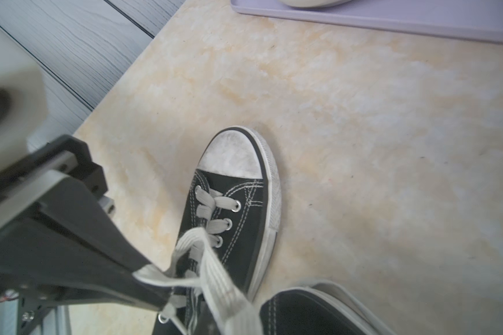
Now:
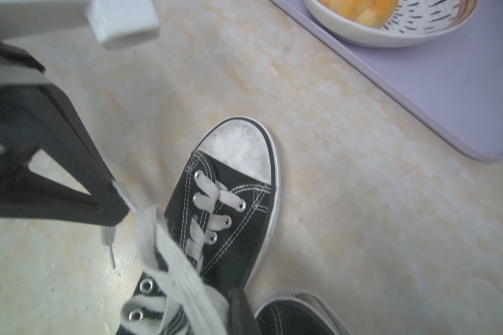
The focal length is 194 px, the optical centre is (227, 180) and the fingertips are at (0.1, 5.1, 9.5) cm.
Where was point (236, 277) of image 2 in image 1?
[240, 274]
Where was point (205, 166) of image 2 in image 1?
[200, 180]
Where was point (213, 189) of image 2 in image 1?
[207, 197]
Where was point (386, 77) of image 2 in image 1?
[385, 16]
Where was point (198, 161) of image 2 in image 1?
[195, 178]
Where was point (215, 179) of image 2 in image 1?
[209, 189]
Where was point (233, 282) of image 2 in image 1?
[239, 279]
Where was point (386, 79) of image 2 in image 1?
[386, 18]
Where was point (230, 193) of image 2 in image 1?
[225, 197]
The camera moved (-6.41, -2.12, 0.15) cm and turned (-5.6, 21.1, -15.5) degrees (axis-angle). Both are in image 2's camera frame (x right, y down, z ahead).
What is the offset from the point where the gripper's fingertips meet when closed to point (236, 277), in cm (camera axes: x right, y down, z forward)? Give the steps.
Match in image 1: (240, 274)
Lens distortion: small
Without the rotation = (240, 274) rotated by (5.6, -21.1, 15.5) degrees = (144, 247)
Shift in x = 144 - 236 = -92 px
Pixels from centre = 144 - 227 = -83 px
Depth = (focal length × move right - pixels from centre × move ahead) / shift = (194 × (-6.41) - (-83) × 0.15) / (-92) = (-1243.54 - (-12.45)) / (-92) = -1231.09 / (-92) = 13.4 cm
Right of the camera ≈ 0.6 cm
Down from the camera ≈ 6.2 cm
Offset = (right, down, depth) - fingertips = (0.6, 6.2, 13.4) - (0.1, 5.1, 9.5) = (0.5, 1.1, 3.9) cm
Between the fingers? no
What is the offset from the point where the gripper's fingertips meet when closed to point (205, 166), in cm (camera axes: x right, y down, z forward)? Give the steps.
Match in image 1: (200, 180)
Lens distortion: small
Without the rotation = (200, 180) rotated by (5.6, -21.1, 15.5) degrees = (124, 141)
Shift in x = 124 - 205 = -81 px
Pixels from centre = 124 - 227 = -103 px
Depth = (focal length × move right - pixels from centre × move ahead) / shift = (194 × (-6.41) - (-103) × 0.15) / (-81) = (-1243.54 - (-15.45)) / (-81) = -1228.09 / (-81) = 15.2 cm
Right of the camera = (x - centre x) × depth / focal length = (205 - 227) × 15.2 / 194 = -1.7 cm
Down from the camera = (y - centre y) × depth / focal length = (166 - 180) × 15.2 / 194 = -1.1 cm
Offset = (right, down, depth) - fingertips = (-1.7, -1.1, 15.2) - (0.1, 5.1, 9.5) = (-1.8, -6.2, 5.7) cm
Between the fingers? no
